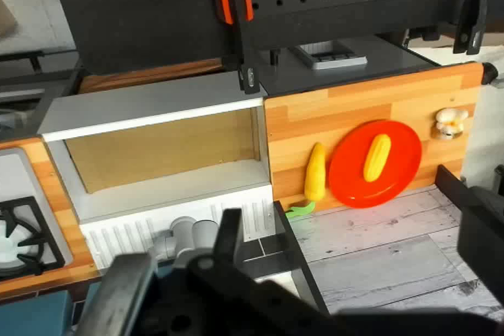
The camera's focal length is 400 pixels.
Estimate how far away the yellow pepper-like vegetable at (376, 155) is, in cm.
81.6
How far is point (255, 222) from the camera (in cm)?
79.7
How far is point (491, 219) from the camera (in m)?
0.14
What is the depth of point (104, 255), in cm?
73.3
